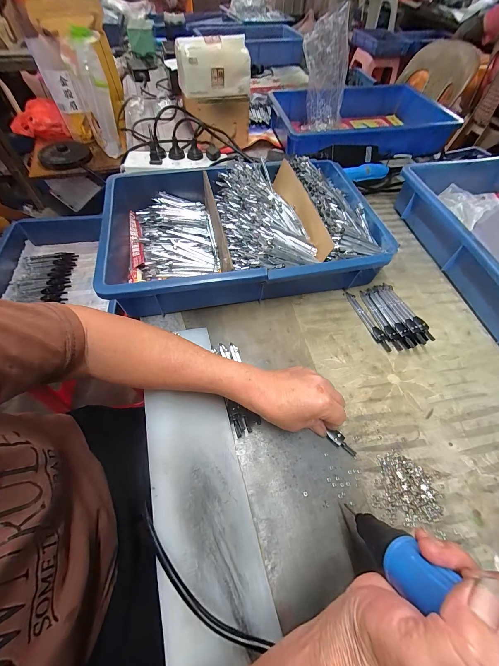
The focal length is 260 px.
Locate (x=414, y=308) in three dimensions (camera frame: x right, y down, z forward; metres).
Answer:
(0.270, -0.039, 0.417)

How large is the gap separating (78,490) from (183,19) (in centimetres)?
139.0

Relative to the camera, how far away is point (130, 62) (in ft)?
2.89

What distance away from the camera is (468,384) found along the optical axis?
1.133 feet

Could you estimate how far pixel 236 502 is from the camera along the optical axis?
0.26 metres

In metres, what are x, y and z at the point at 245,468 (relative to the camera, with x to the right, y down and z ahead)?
(-0.004, 0.150, 0.284)

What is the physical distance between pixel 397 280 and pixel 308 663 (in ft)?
1.51

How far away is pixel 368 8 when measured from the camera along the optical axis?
5.048 feet

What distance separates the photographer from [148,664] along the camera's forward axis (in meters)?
0.27

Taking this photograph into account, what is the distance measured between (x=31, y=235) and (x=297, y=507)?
0.82 m

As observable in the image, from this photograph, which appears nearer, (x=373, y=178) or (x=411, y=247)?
(x=411, y=247)

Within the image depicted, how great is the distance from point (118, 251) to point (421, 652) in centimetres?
53.0

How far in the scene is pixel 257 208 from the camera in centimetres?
39.3

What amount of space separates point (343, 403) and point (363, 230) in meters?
0.28

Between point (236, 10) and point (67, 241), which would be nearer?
point (67, 241)

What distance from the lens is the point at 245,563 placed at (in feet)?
0.78

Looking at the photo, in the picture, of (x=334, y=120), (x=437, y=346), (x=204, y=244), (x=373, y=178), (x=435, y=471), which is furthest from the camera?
(x=334, y=120)

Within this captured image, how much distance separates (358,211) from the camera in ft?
1.33

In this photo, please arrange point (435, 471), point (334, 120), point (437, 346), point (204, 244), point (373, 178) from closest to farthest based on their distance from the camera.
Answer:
point (435, 471), point (437, 346), point (204, 244), point (373, 178), point (334, 120)

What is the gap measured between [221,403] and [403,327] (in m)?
0.28

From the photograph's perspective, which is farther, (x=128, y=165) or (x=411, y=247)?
(x=128, y=165)

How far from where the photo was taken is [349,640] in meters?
0.15

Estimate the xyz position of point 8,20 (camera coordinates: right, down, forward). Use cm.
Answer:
(-86.9, -112.6, 92.1)
